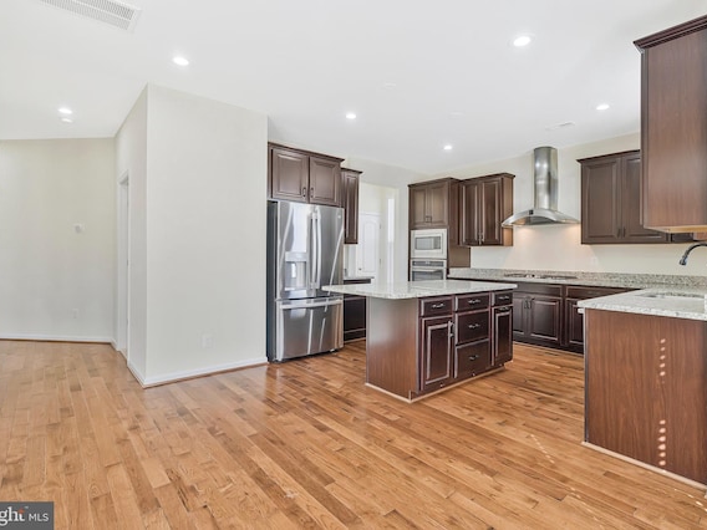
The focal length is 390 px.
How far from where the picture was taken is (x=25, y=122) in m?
4.75

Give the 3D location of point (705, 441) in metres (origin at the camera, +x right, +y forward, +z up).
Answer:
(1.82, 1.96, -0.91)

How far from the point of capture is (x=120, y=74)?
11.2ft

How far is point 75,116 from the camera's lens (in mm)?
4533

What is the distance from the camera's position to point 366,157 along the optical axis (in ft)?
20.6

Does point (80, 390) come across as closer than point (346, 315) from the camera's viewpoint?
Yes

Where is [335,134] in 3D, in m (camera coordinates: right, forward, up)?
(-0.23, 5.07, 1.69)

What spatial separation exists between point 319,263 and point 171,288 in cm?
166

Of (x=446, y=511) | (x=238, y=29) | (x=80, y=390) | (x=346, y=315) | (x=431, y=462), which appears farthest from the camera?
(x=346, y=315)

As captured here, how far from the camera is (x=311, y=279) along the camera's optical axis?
15.2 feet

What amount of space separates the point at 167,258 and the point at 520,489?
131 inches

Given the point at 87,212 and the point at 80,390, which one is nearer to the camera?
the point at 80,390

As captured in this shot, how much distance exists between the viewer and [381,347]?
3.46 meters

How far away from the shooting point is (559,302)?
486 cm

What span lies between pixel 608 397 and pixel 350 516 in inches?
67.0

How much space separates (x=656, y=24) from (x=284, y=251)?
3677 mm

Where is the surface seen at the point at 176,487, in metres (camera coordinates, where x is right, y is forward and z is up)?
(-0.91, 2.02, -1.14)

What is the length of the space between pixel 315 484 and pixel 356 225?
4.17 meters

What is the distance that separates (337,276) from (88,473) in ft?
10.4

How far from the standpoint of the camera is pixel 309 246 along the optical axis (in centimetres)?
462

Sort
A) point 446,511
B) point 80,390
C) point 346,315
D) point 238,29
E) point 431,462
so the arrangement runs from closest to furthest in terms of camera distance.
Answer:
point 446,511, point 431,462, point 238,29, point 80,390, point 346,315

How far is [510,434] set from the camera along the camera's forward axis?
2606 millimetres

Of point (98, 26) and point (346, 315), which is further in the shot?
point (346, 315)
